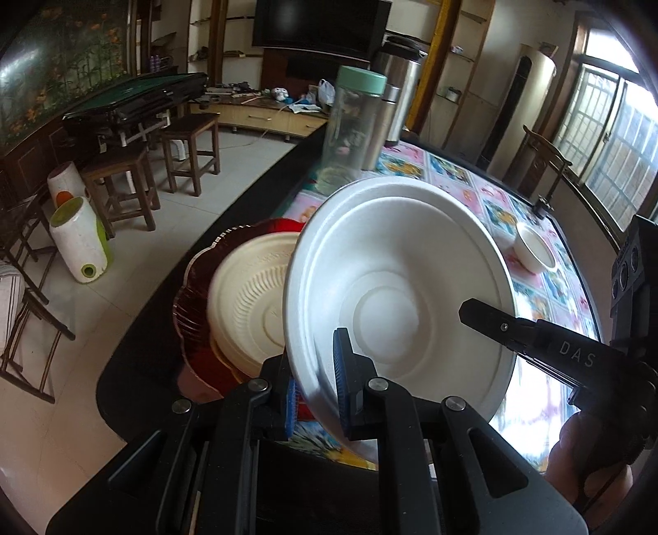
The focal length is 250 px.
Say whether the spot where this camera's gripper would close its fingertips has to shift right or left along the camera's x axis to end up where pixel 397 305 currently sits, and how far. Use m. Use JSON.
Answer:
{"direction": "right", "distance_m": 0.052}

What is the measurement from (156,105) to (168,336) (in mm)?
1614

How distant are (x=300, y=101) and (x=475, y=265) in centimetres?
251.1

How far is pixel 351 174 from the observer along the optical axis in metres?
0.378

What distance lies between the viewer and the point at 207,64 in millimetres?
1958

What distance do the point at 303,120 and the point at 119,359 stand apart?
2319 mm

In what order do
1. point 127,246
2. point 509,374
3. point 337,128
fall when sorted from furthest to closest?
point 127,246 → point 337,128 → point 509,374

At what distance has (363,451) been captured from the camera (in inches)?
3.16

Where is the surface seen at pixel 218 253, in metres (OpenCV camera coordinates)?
(-0.096, -0.016, 0.238)

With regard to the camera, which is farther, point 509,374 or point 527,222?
point 527,222

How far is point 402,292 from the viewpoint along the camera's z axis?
15.8 centimetres

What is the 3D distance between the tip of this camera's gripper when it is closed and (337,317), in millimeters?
18

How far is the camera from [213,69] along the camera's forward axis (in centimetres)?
200.9

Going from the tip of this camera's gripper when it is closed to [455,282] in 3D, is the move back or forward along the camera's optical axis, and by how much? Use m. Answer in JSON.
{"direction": "forward", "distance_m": 0.022}

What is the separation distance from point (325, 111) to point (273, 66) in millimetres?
838

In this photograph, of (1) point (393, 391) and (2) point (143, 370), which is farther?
(2) point (143, 370)

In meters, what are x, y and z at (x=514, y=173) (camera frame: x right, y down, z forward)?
(1.449, -0.706, 1.330)

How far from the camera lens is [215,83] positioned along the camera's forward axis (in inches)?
85.01

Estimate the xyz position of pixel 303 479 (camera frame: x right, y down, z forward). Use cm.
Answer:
(-1.0, 17.0, 15.5)

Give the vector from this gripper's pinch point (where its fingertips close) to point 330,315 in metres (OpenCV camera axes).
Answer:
(0.008, -0.010, 0.007)

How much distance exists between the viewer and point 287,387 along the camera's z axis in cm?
8.0

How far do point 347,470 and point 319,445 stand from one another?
1.33 inches

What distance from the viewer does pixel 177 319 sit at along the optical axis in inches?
7.15

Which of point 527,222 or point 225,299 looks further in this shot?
point 527,222

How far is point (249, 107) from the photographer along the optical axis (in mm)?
1995

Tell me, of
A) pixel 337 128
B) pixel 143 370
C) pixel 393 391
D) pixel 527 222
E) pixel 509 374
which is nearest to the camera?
pixel 393 391

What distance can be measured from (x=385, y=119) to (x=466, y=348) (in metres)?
0.427
